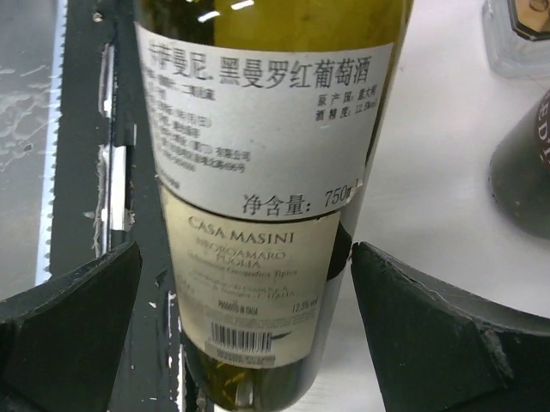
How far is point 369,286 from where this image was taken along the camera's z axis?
0.129 meters

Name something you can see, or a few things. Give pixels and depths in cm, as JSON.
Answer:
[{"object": "label", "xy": [255, 215], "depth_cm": 9.6}]

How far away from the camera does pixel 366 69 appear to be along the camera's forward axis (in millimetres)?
82

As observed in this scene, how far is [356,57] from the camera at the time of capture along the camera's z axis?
0.079 m

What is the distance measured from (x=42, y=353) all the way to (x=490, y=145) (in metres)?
0.254

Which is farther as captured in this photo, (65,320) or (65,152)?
(65,152)

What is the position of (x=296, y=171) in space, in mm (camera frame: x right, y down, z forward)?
(5, -8, 90)

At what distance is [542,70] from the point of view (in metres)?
0.242

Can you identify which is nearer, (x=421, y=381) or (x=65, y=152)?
(x=421, y=381)

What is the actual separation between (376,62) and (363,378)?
0.197 metres

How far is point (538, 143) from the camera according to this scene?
0.165m

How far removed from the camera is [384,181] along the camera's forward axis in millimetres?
247

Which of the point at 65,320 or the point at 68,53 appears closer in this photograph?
the point at 65,320

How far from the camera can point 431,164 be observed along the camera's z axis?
0.797 ft

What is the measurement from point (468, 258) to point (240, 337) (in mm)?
163

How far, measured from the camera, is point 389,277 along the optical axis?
0.367ft

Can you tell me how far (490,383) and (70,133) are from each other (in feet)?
1.095

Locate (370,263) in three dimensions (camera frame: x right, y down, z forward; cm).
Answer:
(3.2, 1.9, 12.8)
